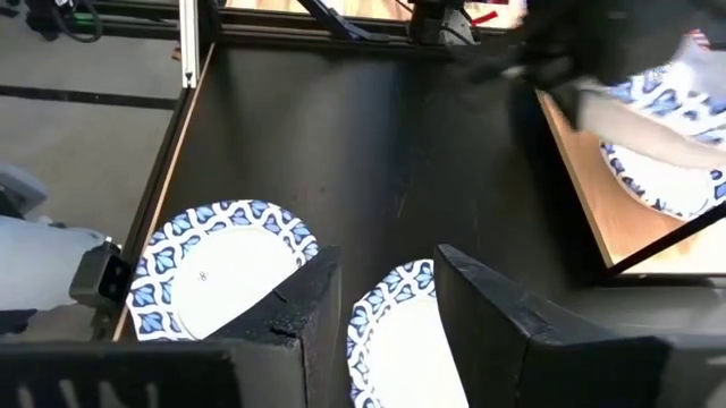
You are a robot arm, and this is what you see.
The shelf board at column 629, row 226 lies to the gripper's right.
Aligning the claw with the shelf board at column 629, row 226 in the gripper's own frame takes 12.1 inches right and 4.9 inches down.
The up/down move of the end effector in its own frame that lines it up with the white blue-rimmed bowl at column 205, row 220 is 4.1 inches down.
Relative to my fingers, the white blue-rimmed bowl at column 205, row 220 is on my left.
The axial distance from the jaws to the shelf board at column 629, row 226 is 11.9 inches.
